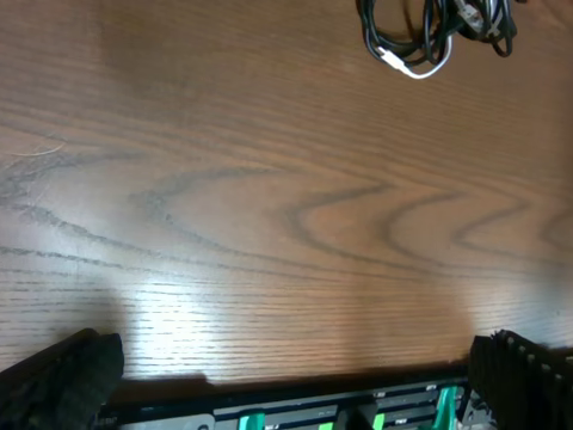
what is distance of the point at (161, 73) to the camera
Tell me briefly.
Roughly 26.6 cm from the viewpoint.
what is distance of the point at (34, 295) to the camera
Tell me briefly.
Roughly 27.6 cm from the viewpoint.
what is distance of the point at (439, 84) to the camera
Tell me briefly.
Roughly 34.5 cm from the viewpoint.
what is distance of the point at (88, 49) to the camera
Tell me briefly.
Roughly 24.7 cm from the viewpoint.
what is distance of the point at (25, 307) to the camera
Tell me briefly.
Roughly 27.6 cm from the viewpoint.
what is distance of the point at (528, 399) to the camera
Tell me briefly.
Roughly 7.9 cm from the viewpoint.
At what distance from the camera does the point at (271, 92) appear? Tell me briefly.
The depth is 29.5 cm.
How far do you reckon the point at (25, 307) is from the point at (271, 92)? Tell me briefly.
My estimate is 23.5 cm.
